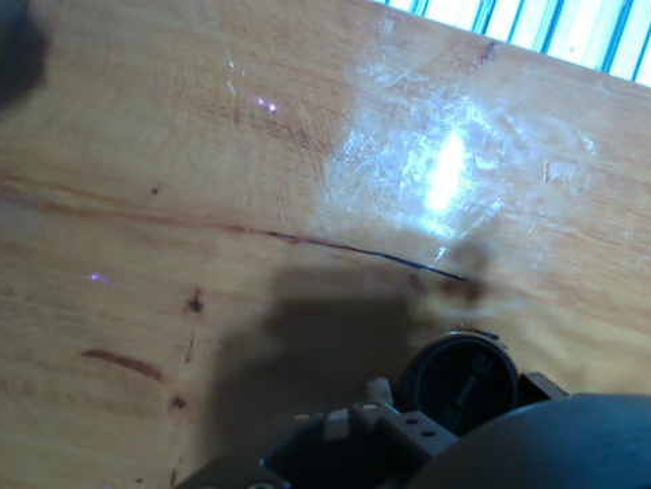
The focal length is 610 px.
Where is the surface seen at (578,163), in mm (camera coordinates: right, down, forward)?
(178, -57, 425)

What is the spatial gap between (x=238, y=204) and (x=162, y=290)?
8.4 cm

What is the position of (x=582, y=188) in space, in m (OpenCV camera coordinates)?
(0.181, -0.040, 0.425)

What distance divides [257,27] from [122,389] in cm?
28.0

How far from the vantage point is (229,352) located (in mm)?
451

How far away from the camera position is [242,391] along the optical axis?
452mm

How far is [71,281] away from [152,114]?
5.35 inches

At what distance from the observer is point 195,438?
1.495ft

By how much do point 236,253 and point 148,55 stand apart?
15.5cm

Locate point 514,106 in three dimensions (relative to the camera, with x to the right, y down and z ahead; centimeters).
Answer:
(13.3, -9.7, 42.7)

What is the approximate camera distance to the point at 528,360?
0.433 meters

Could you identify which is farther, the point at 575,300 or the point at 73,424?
the point at 73,424

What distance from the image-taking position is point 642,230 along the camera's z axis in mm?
423

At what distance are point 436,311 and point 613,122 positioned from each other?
0.593 feet

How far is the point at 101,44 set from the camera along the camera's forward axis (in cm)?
45.1

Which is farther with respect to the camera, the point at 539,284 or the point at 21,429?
the point at 21,429

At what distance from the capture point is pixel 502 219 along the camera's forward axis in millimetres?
431

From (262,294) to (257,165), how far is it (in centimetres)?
9.3

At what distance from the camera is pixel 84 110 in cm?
45.4

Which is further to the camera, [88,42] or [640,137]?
[88,42]

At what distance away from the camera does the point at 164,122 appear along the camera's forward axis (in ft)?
1.474
